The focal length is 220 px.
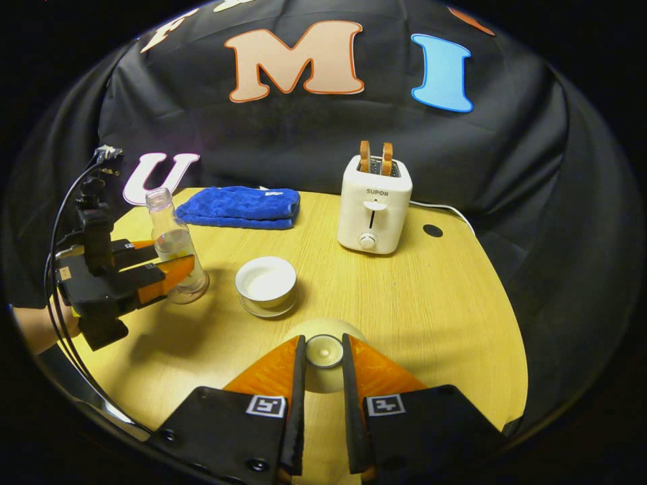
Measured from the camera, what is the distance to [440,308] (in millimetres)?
323

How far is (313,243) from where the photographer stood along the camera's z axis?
47.2cm

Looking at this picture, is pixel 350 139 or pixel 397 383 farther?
pixel 350 139

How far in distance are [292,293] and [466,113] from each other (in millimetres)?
643

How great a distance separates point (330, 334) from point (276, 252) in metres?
0.319

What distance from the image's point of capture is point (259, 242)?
0.469 m

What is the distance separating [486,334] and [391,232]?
0.287 meters

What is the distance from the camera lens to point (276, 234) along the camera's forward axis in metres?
0.495

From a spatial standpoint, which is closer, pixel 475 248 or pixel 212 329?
pixel 212 329

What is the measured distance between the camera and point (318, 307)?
334 millimetres

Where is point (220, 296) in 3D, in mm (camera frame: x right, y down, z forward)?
(-181, 105, 338)

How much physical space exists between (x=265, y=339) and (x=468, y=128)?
0.701m

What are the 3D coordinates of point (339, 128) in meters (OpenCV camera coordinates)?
(0.044, -0.363, 0.532)

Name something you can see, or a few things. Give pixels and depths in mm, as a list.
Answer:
- white teacup [266, 280]: 318 mm
- folded blue towel [240, 206]: 535 mm
- round wooden table [431, 323]: 300 mm
- cream teacup lid [324, 353]: 125 mm
- white toaster [374, 209]: 350 mm

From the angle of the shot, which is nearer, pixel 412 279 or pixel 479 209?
pixel 412 279

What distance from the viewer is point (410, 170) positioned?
0.541m

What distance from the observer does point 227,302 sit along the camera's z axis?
33.0 centimetres

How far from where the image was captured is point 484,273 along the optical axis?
0.387 meters
